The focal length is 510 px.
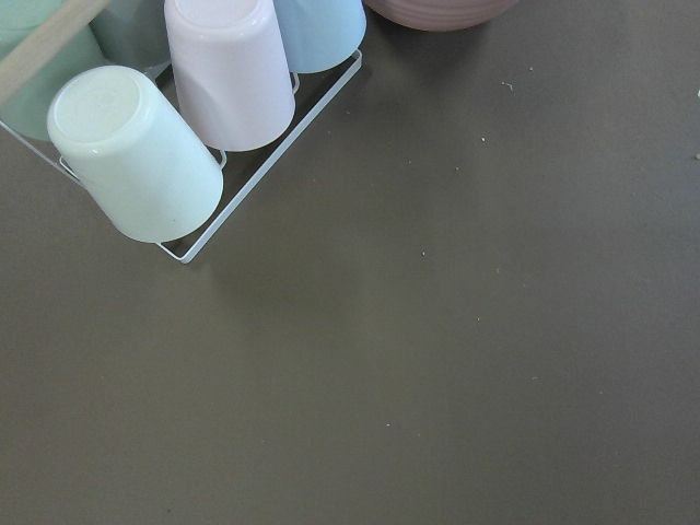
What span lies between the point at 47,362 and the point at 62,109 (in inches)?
8.59

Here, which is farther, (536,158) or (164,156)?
(536,158)

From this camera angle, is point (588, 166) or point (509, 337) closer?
point (509, 337)

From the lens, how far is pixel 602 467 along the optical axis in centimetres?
37.4

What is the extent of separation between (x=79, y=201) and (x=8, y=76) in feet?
0.592

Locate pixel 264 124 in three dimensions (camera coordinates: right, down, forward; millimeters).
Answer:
(-53, -87, 312)

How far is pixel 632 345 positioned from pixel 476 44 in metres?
0.280

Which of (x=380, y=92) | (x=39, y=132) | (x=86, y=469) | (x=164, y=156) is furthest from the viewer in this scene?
(x=380, y=92)

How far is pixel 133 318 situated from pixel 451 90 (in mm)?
318

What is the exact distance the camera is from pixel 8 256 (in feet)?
1.308

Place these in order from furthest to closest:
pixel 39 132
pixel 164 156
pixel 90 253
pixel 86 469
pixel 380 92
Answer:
pixel 380 92
pixel 90 253
pixel 86 469
pixel 39 132
pixel 164 156

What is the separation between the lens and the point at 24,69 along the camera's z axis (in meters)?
0.243

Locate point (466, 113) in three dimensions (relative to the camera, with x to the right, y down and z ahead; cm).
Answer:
(9.8, -12.8, 42.9)

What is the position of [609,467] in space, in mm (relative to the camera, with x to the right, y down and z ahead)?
(191, 149, 374)

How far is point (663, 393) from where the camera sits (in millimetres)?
385

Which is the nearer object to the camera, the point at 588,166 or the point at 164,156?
the point at 164,156

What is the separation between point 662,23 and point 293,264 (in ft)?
1.275

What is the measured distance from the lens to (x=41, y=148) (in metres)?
0.415

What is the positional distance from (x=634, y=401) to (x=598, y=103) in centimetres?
24.6

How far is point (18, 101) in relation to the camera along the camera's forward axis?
28.4 cm

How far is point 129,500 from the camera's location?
36.5 centimetres

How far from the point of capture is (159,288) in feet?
1.298

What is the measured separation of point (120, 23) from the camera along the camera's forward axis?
0.304m
